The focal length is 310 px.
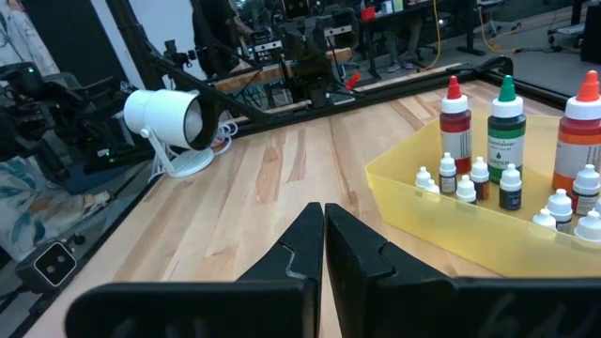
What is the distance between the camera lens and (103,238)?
1.564 feet

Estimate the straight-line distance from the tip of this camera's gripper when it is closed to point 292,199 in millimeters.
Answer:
331

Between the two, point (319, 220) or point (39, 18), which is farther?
point (39, 18)

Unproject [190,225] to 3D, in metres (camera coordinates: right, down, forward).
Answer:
(-0.159, 0.085, 0.446)

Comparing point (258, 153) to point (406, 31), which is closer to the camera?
point (258, 153)

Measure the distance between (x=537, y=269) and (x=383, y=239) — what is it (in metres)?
0.218

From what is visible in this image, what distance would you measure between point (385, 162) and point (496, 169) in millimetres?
116

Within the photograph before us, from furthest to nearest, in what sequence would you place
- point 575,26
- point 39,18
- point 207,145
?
point 575,26
point 39,18
point 207,145

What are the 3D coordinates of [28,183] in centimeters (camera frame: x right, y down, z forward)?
(-205.3, 12.1, 229.6)

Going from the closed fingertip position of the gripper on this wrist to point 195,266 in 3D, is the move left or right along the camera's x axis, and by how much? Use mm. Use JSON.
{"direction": "left", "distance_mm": 133}

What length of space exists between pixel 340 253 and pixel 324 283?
0.749 feet

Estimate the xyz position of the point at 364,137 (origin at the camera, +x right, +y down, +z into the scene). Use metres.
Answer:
(0.122, -0.056, 0.565)

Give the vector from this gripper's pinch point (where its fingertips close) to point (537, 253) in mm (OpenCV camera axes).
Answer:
(158, 42, 104)

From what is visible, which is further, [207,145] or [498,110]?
[207,145]

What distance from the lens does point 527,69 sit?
3.077 meters

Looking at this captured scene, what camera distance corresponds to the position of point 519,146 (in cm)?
31.2

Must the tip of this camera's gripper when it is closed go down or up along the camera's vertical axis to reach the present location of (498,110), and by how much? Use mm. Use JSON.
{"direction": "up", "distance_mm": 78}

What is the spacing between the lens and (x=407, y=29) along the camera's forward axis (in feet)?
12.636

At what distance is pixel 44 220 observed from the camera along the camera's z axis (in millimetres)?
2394

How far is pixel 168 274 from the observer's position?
1.182ft

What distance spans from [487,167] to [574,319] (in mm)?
352

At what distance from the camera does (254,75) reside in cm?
167.2

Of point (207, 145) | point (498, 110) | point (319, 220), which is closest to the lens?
point (319, 220)

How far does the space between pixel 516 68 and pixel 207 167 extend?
371.8cm

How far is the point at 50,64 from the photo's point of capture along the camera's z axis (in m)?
2.502

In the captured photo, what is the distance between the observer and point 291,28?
52.1 cm

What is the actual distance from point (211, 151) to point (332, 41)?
1.096 feet
